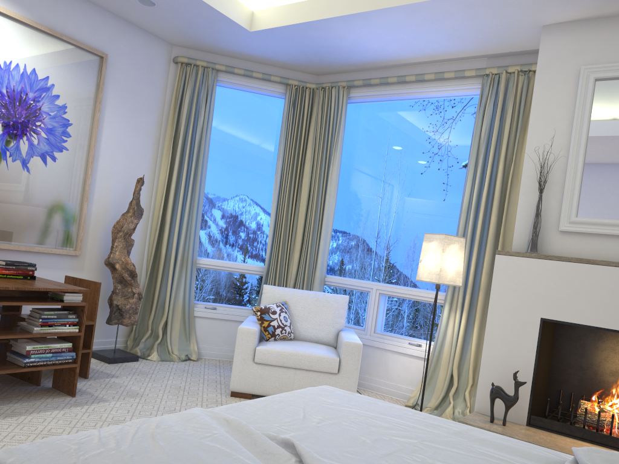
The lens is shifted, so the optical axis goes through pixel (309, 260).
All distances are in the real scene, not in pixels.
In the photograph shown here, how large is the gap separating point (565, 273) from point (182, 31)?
3.16m

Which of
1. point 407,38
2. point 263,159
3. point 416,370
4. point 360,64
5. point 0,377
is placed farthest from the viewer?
point 263,159

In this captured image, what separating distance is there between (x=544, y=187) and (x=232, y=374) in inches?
85.7

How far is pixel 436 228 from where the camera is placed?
13.0ft

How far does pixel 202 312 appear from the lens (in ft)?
14.5

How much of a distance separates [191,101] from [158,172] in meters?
0.64

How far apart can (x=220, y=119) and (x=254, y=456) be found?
12.6 ft

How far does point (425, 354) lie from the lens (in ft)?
12.6

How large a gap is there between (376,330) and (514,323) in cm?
125

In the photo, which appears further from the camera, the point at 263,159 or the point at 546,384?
the point at 263,159

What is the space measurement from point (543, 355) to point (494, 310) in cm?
39

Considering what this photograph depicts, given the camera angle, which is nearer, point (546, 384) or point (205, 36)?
point (546, 384)

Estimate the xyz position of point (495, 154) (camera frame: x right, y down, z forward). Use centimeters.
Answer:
(127, -72, 363)

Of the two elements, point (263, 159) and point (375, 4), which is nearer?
point (375, 4)

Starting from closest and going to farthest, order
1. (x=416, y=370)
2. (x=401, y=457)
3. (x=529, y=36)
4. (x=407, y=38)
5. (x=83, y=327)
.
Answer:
(x=401, y=457)
(x=83, y=327)
(x=529, y=36)
(x=407, y=38)
(x=416, y=370)

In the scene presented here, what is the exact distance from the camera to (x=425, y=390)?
3.75 metres

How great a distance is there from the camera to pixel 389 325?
4.05 m

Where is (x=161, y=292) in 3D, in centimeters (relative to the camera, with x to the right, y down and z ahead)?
(-120, 26, 433)

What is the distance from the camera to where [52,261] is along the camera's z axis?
3712 millimetres

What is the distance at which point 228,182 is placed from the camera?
453cm

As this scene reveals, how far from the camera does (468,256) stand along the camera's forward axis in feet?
12.0

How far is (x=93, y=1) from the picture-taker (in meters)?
3.71

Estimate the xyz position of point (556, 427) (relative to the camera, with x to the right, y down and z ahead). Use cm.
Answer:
(134, 91, 291)
